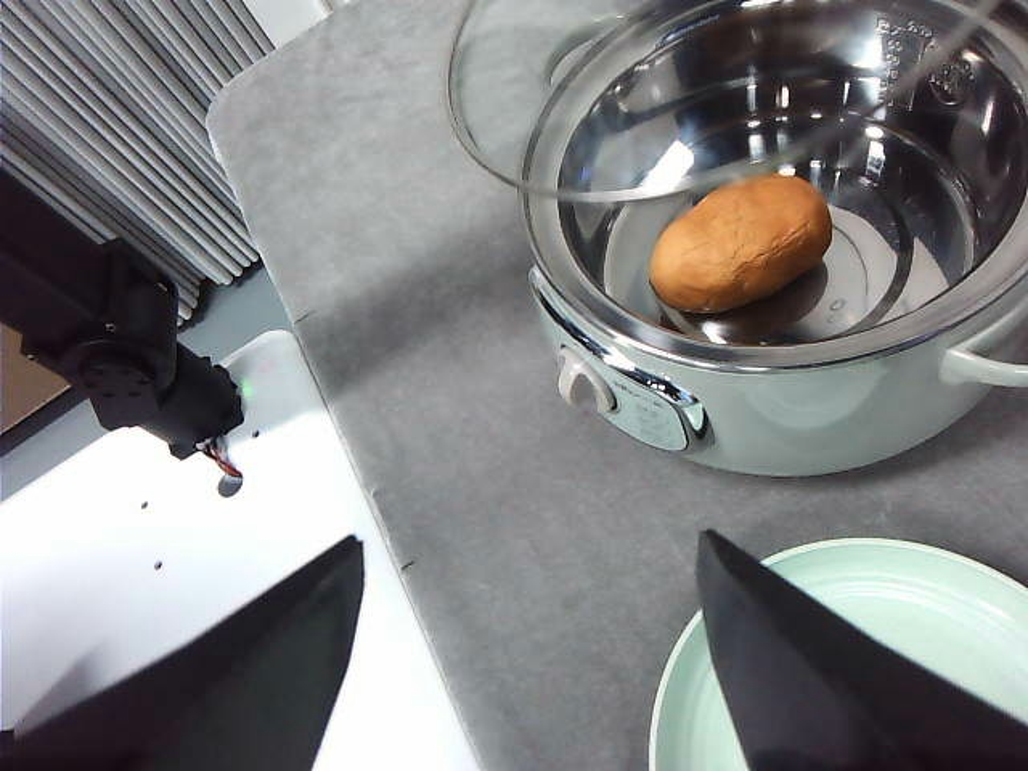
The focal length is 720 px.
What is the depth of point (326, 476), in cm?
48.0
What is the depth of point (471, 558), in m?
0.425
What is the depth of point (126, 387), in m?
0.443
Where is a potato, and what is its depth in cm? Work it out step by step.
Position in the image: (758, 232)
Edges: (712, 191), (764, 296)
Size in the image = √((764 - 712)² + (296 - 191)²) = 117 px
True size ≈ 5.9 cm
Distance from the camera = focal length · true size / size in the image = 720 · 5.9 / 117 = 36.3 cm
